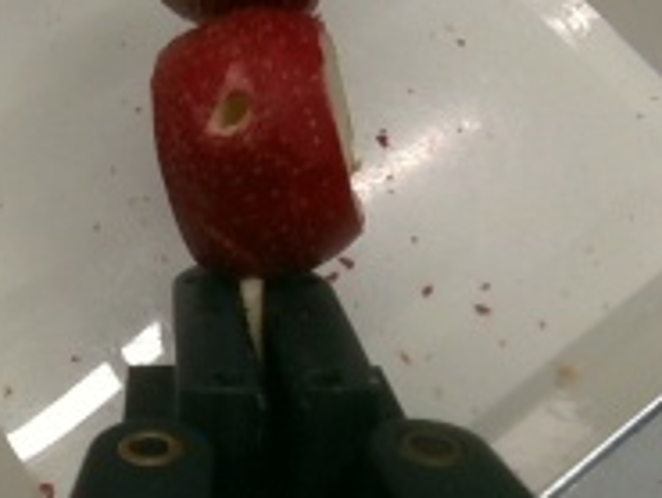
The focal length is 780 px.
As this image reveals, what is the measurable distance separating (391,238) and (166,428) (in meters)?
0.074

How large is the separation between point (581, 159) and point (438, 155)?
2.6cm

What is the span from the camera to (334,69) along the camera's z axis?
0.308 feet

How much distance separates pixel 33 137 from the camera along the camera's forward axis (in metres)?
0.129

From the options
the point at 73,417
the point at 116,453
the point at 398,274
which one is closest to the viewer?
the point at 116,453

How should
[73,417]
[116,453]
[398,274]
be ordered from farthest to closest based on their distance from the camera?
1. [398,274]
2. [73,417]
3. [116,453]

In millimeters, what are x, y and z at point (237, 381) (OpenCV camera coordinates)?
(-9, 13, 77)

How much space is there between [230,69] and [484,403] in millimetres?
73

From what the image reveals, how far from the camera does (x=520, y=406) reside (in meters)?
0.131

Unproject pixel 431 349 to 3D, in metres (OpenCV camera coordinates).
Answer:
(0.015, 0.016, 0.131)

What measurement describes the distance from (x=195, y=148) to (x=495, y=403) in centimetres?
7.1

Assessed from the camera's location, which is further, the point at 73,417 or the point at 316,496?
the point at 73,417

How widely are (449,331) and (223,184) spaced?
60mm

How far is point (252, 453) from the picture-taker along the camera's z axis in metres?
0.076

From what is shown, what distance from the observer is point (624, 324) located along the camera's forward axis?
0.462ft

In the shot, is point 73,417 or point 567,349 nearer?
point 73,417

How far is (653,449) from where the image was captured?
0.449ft

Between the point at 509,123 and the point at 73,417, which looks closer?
the point at 73,417

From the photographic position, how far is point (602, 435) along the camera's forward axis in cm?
11.8

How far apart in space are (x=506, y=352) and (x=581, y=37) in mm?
65

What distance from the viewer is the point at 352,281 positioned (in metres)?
0.132

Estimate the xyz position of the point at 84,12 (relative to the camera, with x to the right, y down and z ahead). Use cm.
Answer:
(-4.6, -4.4, 14.0)

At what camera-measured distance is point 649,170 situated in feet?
0.502
